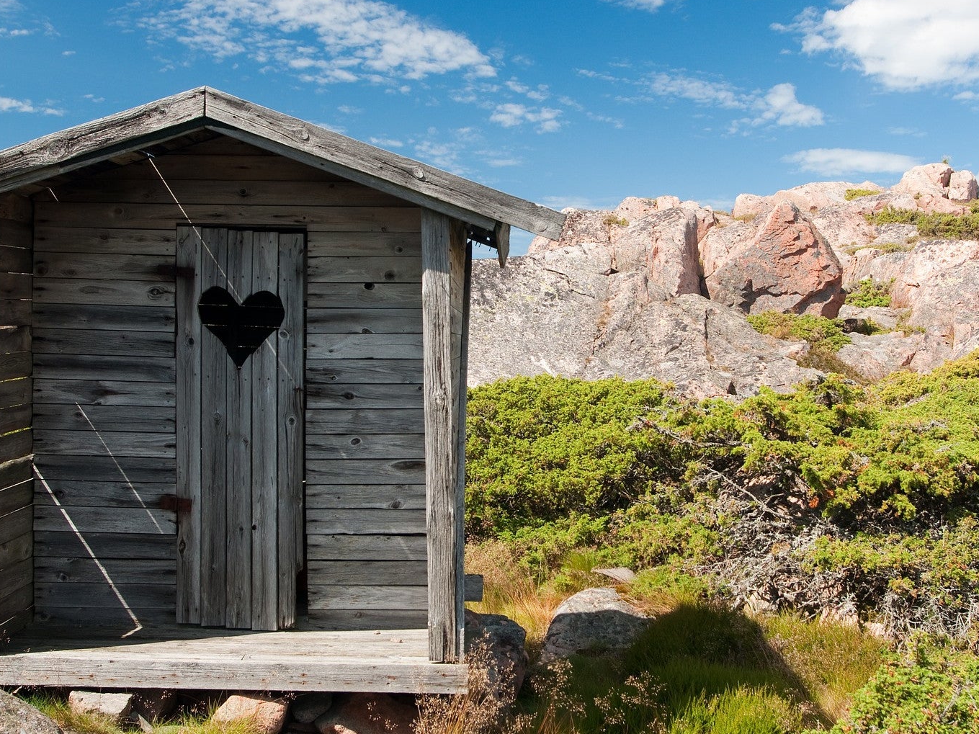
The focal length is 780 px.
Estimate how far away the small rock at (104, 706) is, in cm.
428.9
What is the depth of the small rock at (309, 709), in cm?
449.6
